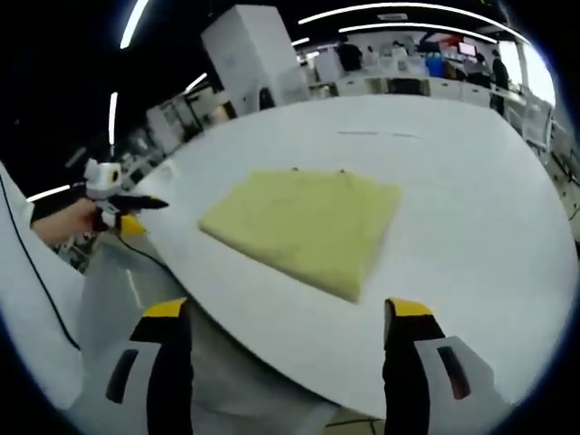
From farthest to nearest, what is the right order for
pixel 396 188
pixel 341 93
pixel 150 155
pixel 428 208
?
pixel 150 155 → pixel 341 93 → pixel 396 188 → pixel 428 208

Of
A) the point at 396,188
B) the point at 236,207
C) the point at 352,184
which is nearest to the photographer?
the point at 396,188

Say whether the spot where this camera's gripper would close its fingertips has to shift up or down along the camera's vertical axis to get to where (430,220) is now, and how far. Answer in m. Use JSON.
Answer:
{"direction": "up", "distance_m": 0.052}

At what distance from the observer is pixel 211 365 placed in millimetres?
192

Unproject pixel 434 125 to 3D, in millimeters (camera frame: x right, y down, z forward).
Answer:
(459, -289, 415)

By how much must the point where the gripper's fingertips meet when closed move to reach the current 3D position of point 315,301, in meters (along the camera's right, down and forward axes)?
(0.022, 0.042, 0.082)

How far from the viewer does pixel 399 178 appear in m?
0.307

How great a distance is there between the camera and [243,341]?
7.68 inches

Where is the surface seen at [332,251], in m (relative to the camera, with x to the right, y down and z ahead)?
(0.056, 0.041, 0.233)

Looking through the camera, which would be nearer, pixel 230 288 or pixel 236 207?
pixel 230 288

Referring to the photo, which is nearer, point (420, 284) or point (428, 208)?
point (420, 284)

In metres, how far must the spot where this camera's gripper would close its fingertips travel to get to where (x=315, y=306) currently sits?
0.092

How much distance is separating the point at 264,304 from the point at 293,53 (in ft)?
12.379

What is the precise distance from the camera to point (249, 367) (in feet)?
0.596

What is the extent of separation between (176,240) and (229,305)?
0.263m

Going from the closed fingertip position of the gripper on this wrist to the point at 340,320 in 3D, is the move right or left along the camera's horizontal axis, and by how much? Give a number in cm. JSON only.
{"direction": "right", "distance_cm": 4.6}

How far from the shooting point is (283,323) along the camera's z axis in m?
0.200

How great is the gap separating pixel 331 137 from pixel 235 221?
15.05 inches

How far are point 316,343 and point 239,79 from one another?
3.519 metres

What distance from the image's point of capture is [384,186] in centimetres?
30.2

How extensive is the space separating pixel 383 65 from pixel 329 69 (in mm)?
720

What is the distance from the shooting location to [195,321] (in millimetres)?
257

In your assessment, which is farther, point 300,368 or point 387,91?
point 387,91

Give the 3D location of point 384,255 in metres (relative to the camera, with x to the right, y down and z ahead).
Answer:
(0.124, 0.046, 0.219)

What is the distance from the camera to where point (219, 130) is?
56.35 inches

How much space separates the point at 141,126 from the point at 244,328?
7.362 meters

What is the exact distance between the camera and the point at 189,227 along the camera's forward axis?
42.8 centimetres
